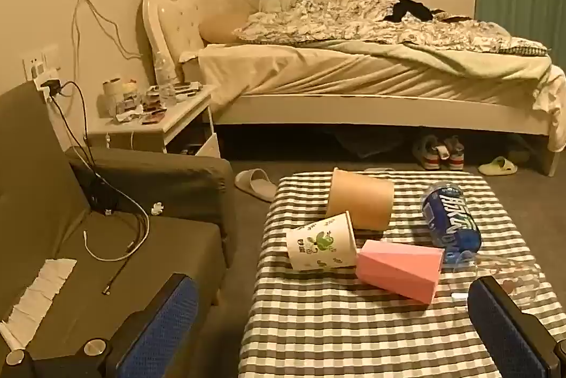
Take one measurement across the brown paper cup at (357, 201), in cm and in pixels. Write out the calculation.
True size ≈ 8.9 cm
Edges: (328, 195), (392, 210)
Apparent size = √((392 − 328)² + (210 − 195)²) = 66 px
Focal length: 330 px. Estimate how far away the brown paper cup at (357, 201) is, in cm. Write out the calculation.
Distance from the camera = focal length × true size / apparent size = 330 × 8.9 / 66 = 44.5 cm
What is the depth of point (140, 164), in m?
0.79
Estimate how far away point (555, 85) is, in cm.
129.6
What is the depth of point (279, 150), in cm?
177.0
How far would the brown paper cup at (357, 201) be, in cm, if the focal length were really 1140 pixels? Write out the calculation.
Distance from the camera = focal length × true size / apparent size = 1140 × 8.9 / 66 = 153.7 cm
